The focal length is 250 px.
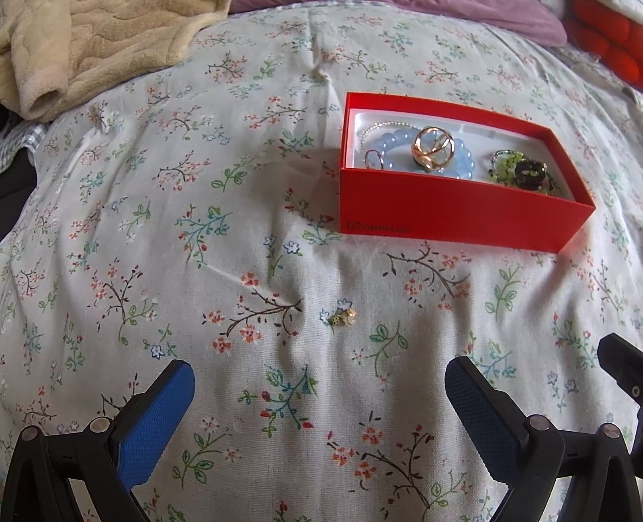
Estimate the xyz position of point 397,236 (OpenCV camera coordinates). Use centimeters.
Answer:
(5.1, -2.2, 19.1)

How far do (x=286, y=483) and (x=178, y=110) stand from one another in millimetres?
372

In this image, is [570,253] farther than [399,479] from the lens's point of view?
Yes

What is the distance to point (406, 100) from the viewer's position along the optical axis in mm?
191

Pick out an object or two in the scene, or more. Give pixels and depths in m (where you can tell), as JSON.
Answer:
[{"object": "gold ring", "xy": [433, 149]}, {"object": "pale blue bead bracelet", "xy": [461, 154]}, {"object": "small gold earring", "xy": [348, 318], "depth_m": 0.169}, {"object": "red box", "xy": [454, 212], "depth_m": 0.162}]

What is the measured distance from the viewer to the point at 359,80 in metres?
0.28

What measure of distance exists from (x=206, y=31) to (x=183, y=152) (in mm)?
296

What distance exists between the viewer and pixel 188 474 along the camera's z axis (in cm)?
12.3

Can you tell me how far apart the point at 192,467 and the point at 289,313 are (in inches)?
4.37

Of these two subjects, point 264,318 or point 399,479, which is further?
point 264,318

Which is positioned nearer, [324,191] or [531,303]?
[531,303]

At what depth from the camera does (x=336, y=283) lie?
178mm

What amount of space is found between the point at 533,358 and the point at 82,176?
0.47m

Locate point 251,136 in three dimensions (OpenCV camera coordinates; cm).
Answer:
(-6.4, -12.0, 24.2)

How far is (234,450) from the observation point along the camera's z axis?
132 mm

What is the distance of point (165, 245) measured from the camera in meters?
0.20

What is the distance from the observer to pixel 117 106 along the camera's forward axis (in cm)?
30.6

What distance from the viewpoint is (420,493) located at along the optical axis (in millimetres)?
116
